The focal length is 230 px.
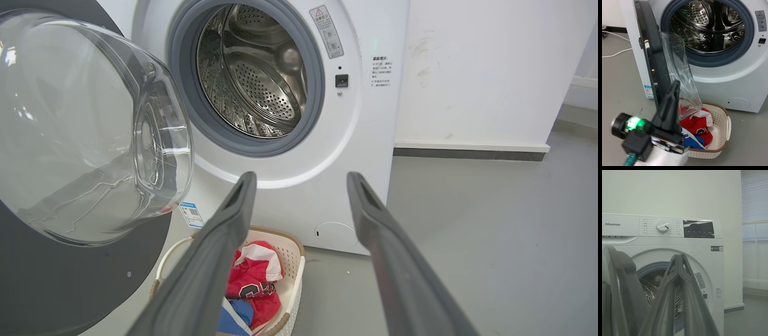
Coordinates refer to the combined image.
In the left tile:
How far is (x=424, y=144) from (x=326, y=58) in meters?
0.794

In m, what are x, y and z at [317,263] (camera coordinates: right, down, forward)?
(0.056, 0.276, 0.643)

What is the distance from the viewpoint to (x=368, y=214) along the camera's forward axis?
8.3 cm

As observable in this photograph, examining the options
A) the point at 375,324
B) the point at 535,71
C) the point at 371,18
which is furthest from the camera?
the point at 535,71

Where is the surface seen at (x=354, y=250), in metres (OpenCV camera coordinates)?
(0.155, 0.231, 0.618)

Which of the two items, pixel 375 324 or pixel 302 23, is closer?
pixel 302 23

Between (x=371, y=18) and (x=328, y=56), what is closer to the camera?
(x=371, y=18)

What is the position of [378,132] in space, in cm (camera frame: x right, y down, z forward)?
(14.9, -6.0, 41.9)

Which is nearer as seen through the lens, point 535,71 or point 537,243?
point 537,243

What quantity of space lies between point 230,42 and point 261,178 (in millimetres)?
521

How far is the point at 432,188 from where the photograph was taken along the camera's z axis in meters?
0.857

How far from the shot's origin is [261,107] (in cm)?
88.7

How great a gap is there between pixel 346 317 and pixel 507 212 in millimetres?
631

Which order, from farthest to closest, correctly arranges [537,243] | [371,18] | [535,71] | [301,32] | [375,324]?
[535,71] > [537,243] > [375,324] > [301,32] > [371,18]

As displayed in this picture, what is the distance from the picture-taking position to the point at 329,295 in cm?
56.2

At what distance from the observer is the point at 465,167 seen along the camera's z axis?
936mm

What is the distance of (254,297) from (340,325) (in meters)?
0.204

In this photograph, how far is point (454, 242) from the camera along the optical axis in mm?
649

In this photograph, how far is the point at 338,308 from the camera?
53.6 cm

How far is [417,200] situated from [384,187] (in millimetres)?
417

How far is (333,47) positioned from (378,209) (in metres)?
0.368

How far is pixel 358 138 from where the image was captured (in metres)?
0.437

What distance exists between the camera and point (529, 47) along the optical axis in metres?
0.736
